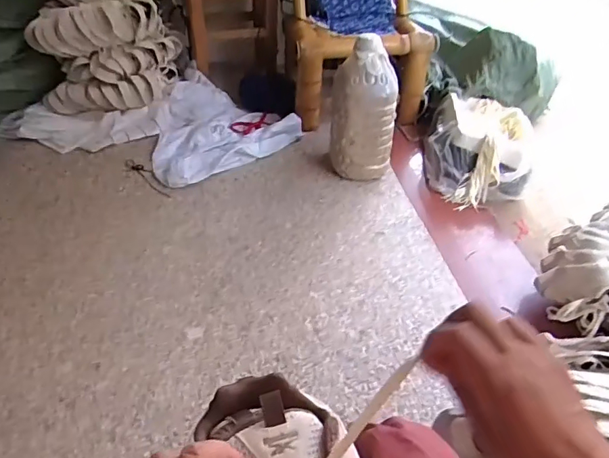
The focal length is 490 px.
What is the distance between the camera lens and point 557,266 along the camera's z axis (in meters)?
1.090

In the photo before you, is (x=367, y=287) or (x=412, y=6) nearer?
(x=367, y=287)

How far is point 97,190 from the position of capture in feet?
4.600

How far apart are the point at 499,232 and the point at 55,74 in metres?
1.592

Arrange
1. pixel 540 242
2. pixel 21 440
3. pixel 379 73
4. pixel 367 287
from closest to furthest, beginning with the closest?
pixel 21 440 < pixel 367 287 < pixel 379 73 < pixel 540 242

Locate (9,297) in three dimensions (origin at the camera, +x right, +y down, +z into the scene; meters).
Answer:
(-0.660, 0.154, 1.090)

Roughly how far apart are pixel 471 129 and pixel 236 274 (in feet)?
3.330

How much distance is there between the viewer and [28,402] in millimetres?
907

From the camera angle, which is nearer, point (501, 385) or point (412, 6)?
point (501, 385)

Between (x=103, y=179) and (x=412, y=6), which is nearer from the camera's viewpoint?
(x=103, y=179)

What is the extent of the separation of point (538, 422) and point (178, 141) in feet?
4.789

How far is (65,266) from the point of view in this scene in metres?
1.161

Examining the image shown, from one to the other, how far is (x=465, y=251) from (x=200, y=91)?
1100 mm

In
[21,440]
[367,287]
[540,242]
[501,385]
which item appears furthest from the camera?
[540,242]

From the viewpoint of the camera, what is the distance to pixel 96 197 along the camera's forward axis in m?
1.379

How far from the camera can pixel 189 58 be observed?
1936mm

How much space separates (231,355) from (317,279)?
0.969 feet

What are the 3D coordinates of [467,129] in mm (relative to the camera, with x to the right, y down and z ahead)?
(571, -350, 1709)

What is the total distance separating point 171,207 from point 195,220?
0.091m

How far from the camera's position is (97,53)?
5.423 feet

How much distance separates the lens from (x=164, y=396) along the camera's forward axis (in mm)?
936

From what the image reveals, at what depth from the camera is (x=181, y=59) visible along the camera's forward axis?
1.930 metres

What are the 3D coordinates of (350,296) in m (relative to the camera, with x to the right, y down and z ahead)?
(0.110, 0.160, 1.159)
